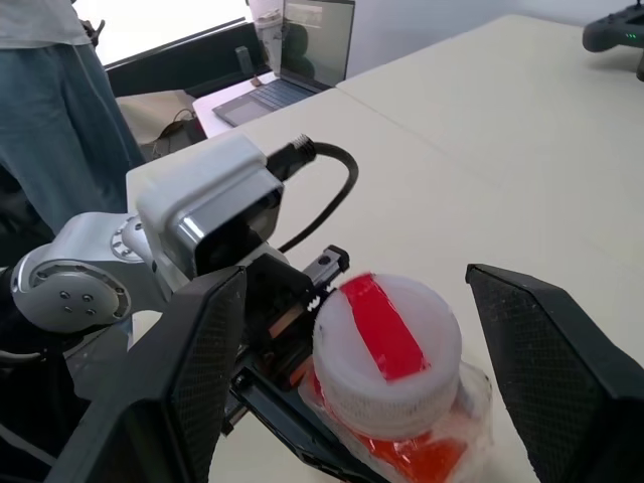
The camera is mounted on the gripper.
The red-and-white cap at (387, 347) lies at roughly 10.0 centimetres from the camera.
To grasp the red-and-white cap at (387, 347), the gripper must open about 3.9 centimetres.
